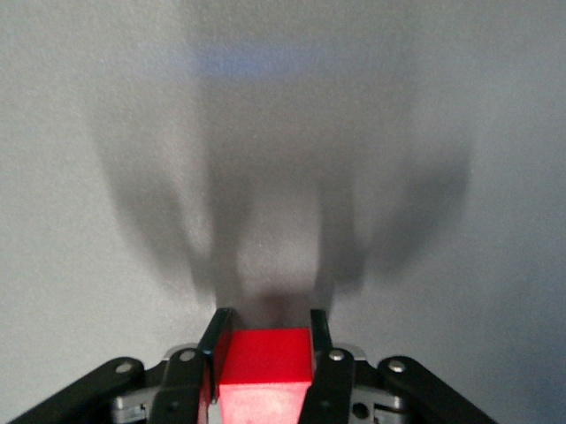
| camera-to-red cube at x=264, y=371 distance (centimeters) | 12.6 |
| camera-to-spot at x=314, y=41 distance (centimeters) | 11.6 |
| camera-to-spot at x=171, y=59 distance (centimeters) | 11.4 |
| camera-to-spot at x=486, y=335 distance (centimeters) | 16.7 |
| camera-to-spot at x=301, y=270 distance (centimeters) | 14.7 |
